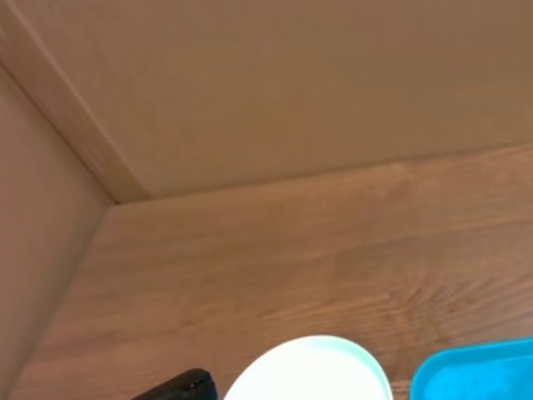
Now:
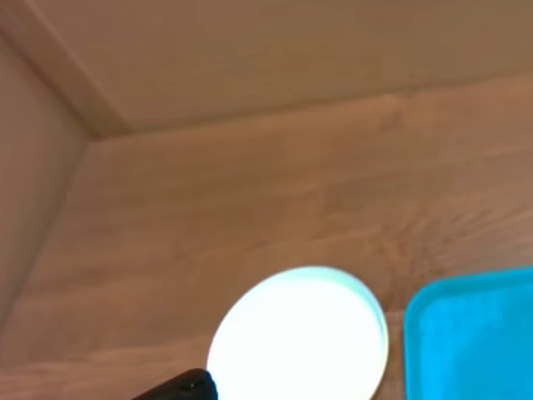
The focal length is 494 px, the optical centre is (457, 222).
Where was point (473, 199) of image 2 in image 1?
[478, 267]
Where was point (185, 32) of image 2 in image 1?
[207, 107]
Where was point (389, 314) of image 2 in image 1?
[395, 383]
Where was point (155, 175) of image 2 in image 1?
[169, 240]
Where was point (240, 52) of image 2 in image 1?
[257, 124]
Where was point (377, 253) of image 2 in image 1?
[384, 321]
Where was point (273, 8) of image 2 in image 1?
[290, 85]
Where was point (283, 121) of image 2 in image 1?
[296, 189]
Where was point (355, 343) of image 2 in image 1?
out of view
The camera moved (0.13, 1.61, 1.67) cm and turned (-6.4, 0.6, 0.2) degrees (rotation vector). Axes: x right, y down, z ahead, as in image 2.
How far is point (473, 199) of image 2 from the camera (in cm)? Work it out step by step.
Same point in image 1: (478, 267)
Lens distortion: small
Corrected for the turn = (478, 267) rotated by (6.4, -0.6, -0.2) degrees = (473, 212)
Disparity in y = 212 − 199 = 13 px
Pixels from centre = 212 − 222 = -10 px
Depth = (focal length × move down − pixels from centre × move ahead) / disparity = (494 × 1.61 − (-10) × 1.67) / 13 = (795.34 − (-16.7)) / 13 = 812.04 / 13 = 62.5 cm
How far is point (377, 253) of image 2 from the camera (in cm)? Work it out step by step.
Same point in image 1: (384, 321)
Lens distortion: small
Corrected for the turn = (384, 321) rotated by (6.4, -0.6, -0.2) degrees = (380, 265)
Disparity in y = 265 − 253 = 12 px
Pixels from centre = 265 − 222 = 43 px
Depth = (focal length × move down − pixels from centre × move ahead) / disparity = (494 × 1.61 − 43 × 1.67) / 12 = (795.34 − 71.81) / 12 = 723.53 / 12 = 60.3 cm
